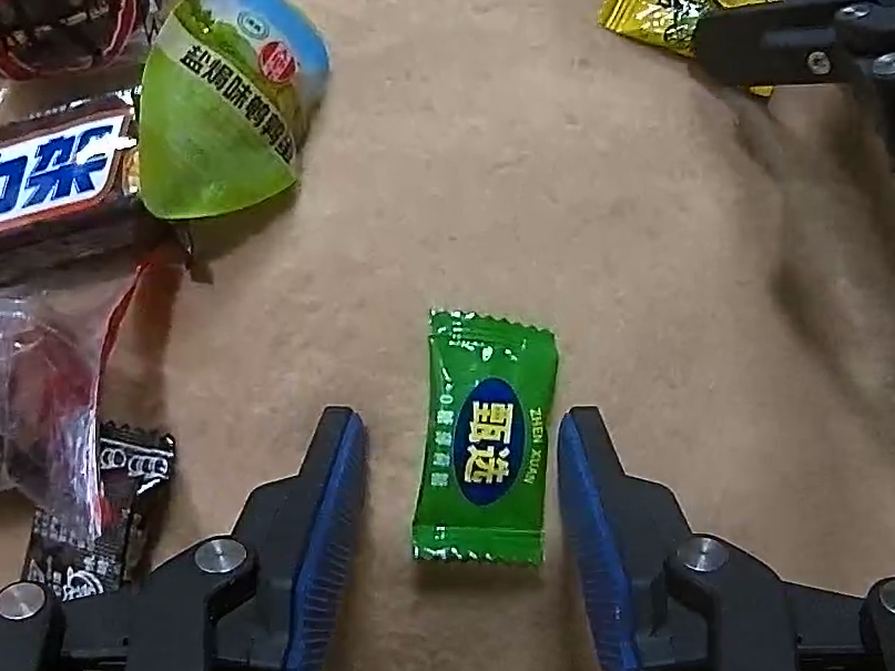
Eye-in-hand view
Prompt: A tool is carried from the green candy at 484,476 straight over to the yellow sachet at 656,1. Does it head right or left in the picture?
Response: right

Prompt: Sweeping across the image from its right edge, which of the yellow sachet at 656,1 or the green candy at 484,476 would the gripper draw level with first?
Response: the yellow sachet

